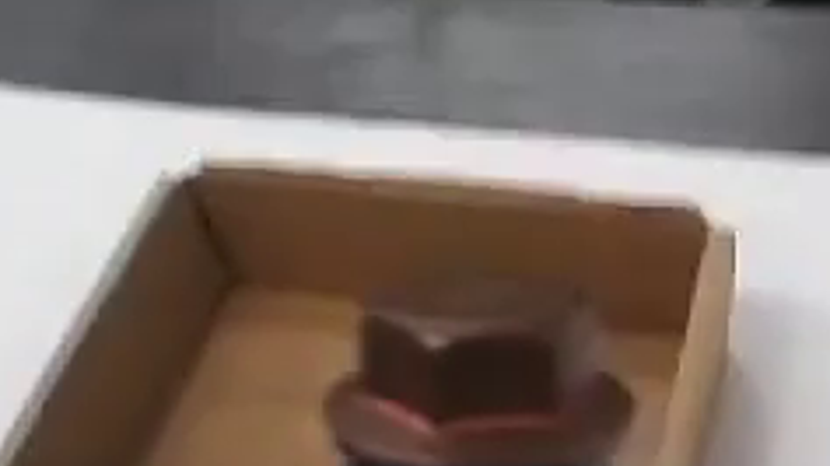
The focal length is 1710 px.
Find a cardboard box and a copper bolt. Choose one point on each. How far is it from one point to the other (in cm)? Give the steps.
Cardboard box: pixel (169, 422), depth ≈ 44.6 cm
Copper bolt: pixel (481, 373), depth ≈ 10.3 cm
Offset across the image ≈ 9.6 cm
Depth offset = 44.6 − 10.3 = 34.3 cm
Total distance = √(offset across the image² + depth offset²) = √(9.6² + 34.3²) = 35.6 cm
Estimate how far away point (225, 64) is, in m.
0.562
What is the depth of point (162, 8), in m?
0.590
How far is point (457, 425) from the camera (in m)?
0.103
